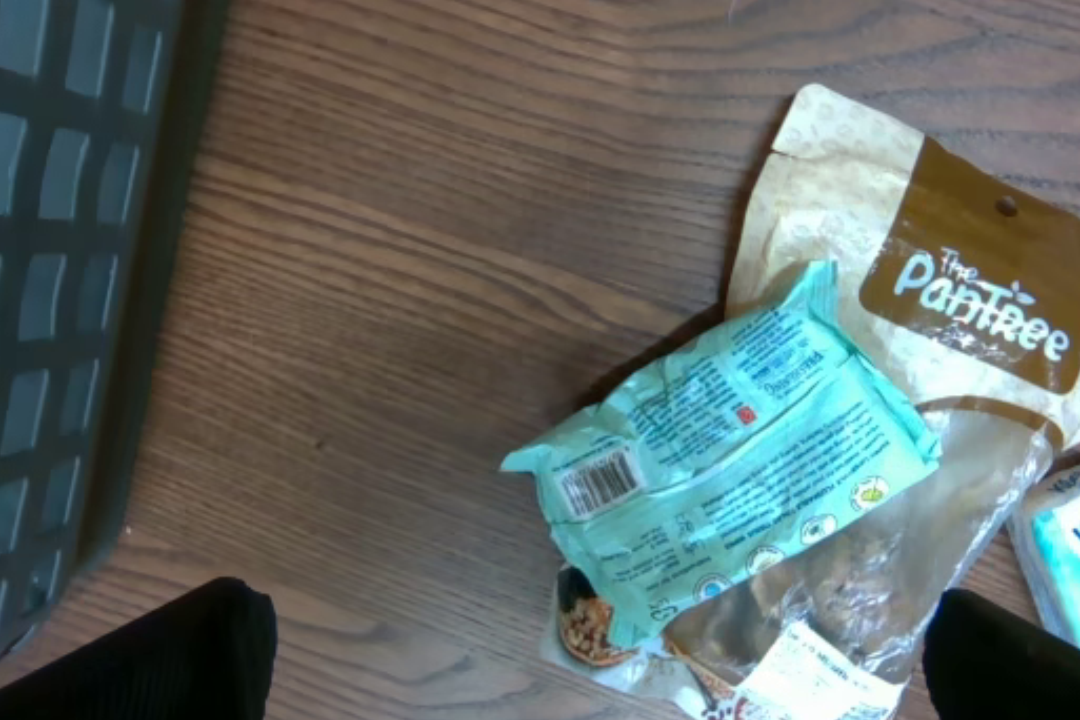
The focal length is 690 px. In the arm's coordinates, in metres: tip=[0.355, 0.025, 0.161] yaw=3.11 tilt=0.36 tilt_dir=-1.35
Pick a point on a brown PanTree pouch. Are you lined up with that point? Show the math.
Brown PanTree pouch: pixel (1007, 314)
Spot straight below the gripper: (627, 436)
Gap right in the picture ~ 0.115 m
Gap up in the picture ~ 0.042 m
Picture right, in the arm's axes = (cos(yaw), sin(yaw)) = (cos(3.11), sin(3.11)) = (-1.000, 0.032)
Picture up, in the arm's axes = (-sin(yaw), cos(yaw)) = (-0.032, -1.000)
Move = gap right * picture right + gap up * picture up = 0.115 * (-1.000, 0.032) + 0.042 * (-0.032, -1.000) = (-0.116, -0.038) m
Target = tip + move = (0.355, 0.025) + (-0.116, -0.038) = (0.239, -0.013) m
Length of the move = sqrt((-0.116)**2 + (-0.038)**2) = 0.122 m
Lined up (within 0.02 m)? 0.122 >= 0.02, so no
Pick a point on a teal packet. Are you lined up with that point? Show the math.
Teal packet: pixel (754, 438)
Spot straight below the gripper: (627, 436)
Gap right in the picture ~ 0.040 m
Gap up in the picture ~ 0.002 m
Picture right, in the arm's axes = (cos(yaw), sin(yaw)) = (cos(3.11), sin(3.11)) = (-1.000, 0.032)
Picture up, in the arm's axes = (-sin(yaw), cos(yaw)) = (-0.032, -1.000)
Move = gap right * picture right + gap up * picture up = 0.040 * (-1.000, 0.032) + 0.002 * (-0.032, -1.000) = (-0.040, -0.001) m
Target = tip + move = (0.355, 0.025) + (-0.040, -0.001) = (0.315, 0.024) m
Length of the move = sqrt((-0.040)**2 + (-0.001)**2) = 0.040 m
Lined up (within 0.02 m)? 0.040 >= 0.02, so no
